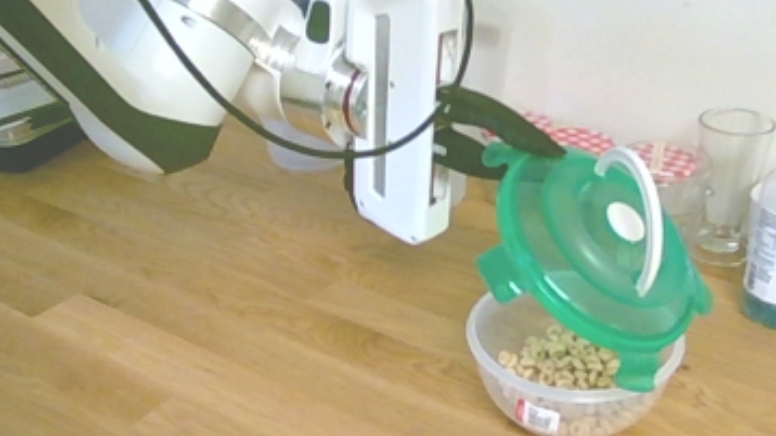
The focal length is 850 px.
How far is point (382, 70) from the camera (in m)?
0.62
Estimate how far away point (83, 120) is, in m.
0.58
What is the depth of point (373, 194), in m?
0.68
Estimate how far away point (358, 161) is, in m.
0.67
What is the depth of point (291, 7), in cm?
65.6
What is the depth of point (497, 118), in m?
0.59
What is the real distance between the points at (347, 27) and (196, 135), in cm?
13.3
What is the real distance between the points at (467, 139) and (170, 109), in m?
0.21
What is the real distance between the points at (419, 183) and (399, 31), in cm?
11.3
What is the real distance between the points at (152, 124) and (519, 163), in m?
0.25
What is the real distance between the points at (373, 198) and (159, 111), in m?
0.17
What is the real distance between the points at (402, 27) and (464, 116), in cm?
7.5
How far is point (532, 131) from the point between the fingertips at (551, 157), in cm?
2.2
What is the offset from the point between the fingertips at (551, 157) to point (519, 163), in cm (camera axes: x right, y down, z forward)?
-2.2, 0.4, 0.5
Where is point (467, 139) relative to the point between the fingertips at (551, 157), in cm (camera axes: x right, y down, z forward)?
-5.8, -1.5, 2.6
